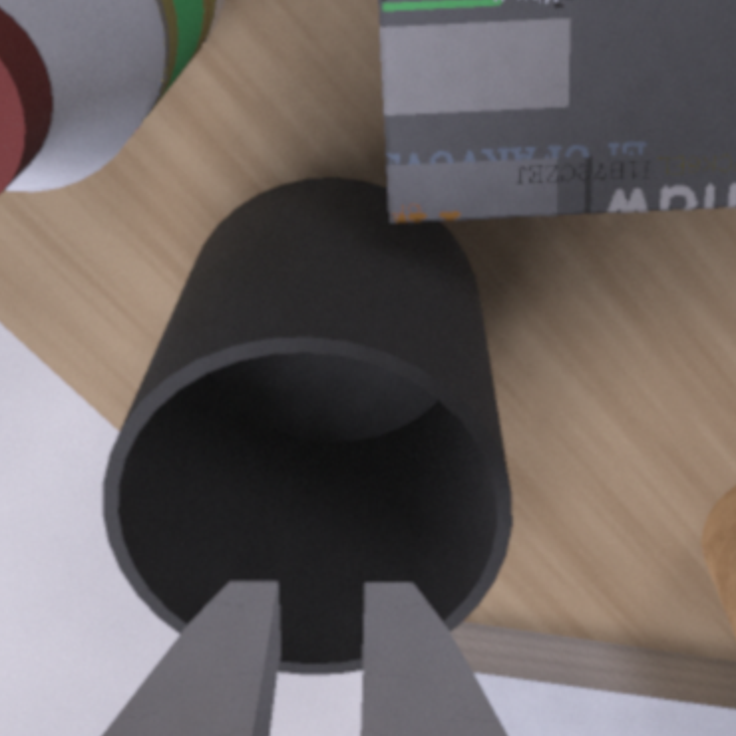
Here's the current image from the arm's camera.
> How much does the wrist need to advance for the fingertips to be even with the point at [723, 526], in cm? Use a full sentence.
For the fingertips to be even with the point at [723, 526], the arm must advance 10.6cm.
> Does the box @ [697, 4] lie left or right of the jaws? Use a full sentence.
Compared with the jaws, the box @ [697, 4] is off to the right.
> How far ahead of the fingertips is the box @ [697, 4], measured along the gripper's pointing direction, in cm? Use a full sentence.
The approach-axis offset between the TCP and the box @ [697, 4] is 5.9cm.
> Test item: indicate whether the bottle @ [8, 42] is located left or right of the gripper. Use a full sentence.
For alignment with the bottle @ [8, 42], the direction of travel is left.
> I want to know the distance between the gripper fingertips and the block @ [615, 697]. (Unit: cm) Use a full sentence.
Measured at the fingertips, my distance to the block @ [615, 697] is 16.7cm.
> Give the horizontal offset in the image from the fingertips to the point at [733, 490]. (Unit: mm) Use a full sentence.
The left-right offset of the point at [733, 490] with respect to the end effector is 110mm to the right.
